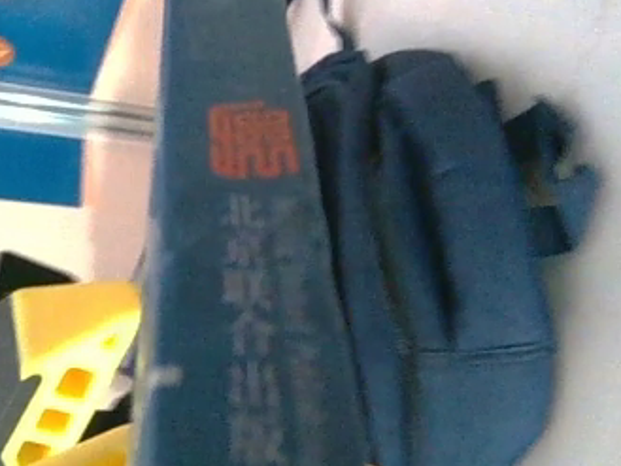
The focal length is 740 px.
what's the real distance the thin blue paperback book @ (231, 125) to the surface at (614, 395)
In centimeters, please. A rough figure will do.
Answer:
About 30 cm.
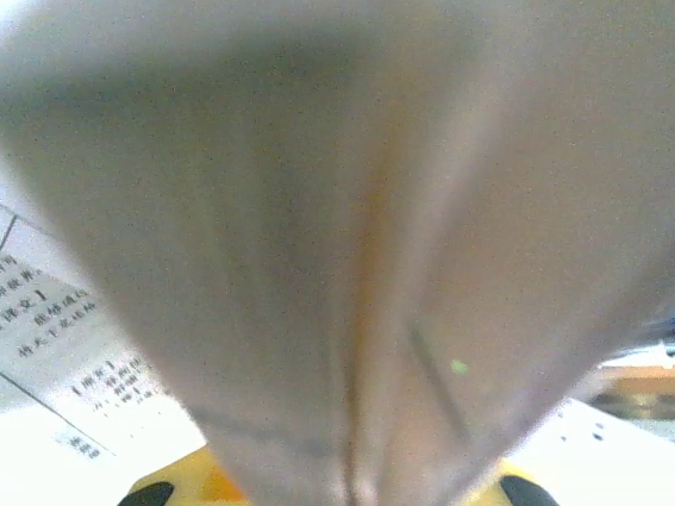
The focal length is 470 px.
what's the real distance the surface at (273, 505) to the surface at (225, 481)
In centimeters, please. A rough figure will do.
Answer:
About 1 cm.
